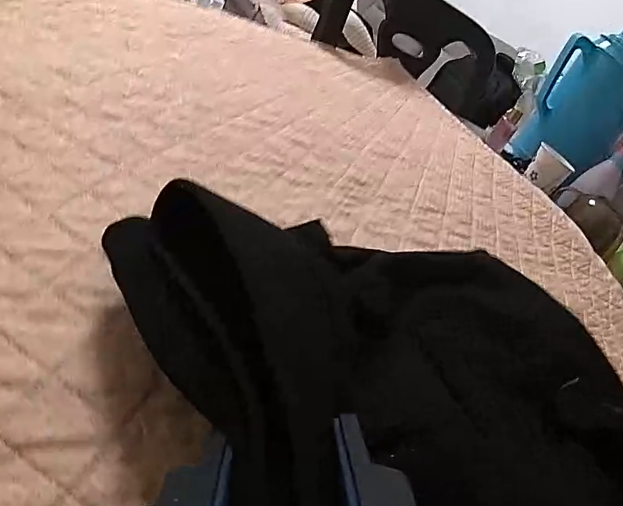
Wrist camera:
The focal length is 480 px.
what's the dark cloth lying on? a quilted bed cover
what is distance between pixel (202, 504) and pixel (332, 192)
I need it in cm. Around 27.3 cm.
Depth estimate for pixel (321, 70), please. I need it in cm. Around 59.0 cm.
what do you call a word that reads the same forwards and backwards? it's called a palindrome.
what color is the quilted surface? peachy pink
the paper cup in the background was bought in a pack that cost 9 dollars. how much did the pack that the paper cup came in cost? the pack cost 9 dollars.
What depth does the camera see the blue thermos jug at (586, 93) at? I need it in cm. Around 70.7 cm.
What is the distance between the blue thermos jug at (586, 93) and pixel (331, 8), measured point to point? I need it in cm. Around 45.6 cm.
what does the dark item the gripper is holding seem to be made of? some kind of fabric
